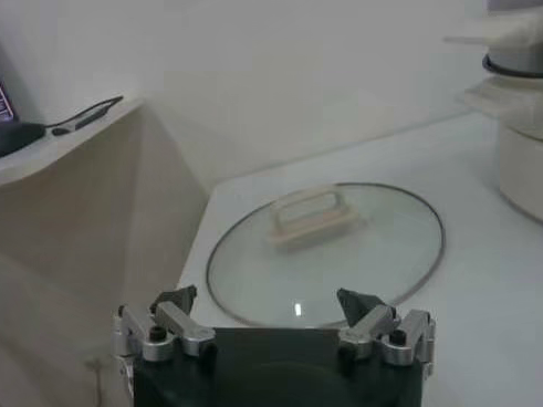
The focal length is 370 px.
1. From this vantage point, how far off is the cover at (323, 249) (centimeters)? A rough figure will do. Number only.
43
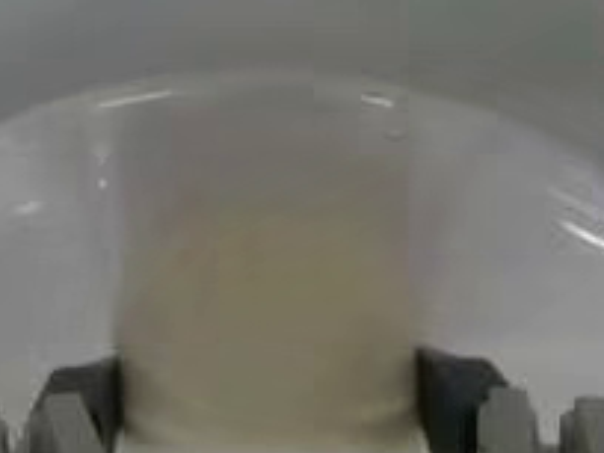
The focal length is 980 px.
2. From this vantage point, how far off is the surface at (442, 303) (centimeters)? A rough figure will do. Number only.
25
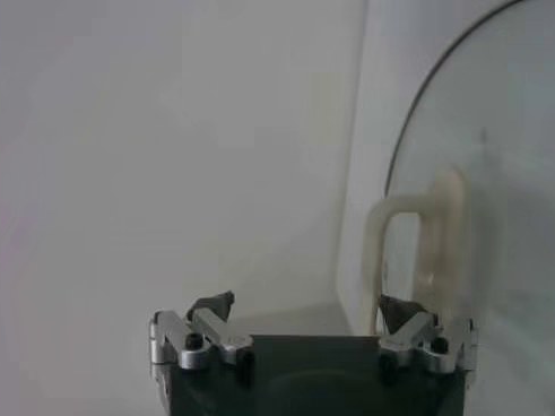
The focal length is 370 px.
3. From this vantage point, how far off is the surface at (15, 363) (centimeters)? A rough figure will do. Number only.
54
